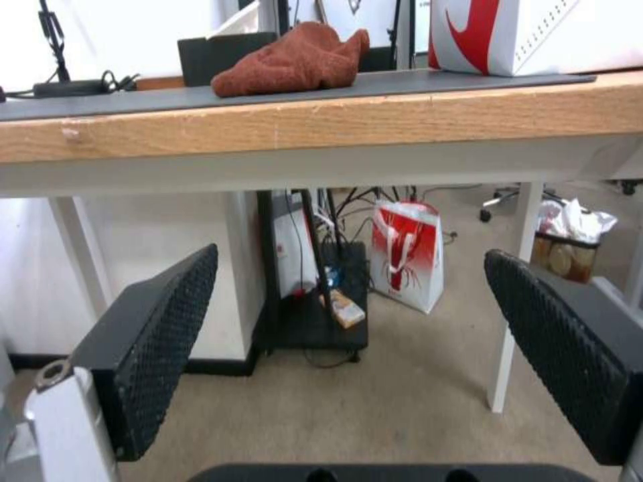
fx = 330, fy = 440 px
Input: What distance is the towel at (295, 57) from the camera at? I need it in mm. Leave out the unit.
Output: 287
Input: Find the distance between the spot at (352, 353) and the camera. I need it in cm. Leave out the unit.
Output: 122.9
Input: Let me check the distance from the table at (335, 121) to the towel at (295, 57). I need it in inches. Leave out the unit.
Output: 3.8
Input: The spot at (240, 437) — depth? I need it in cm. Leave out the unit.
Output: 100.5
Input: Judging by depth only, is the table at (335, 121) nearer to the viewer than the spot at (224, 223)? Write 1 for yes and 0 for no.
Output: 1
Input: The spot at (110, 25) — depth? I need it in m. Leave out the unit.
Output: 0.878
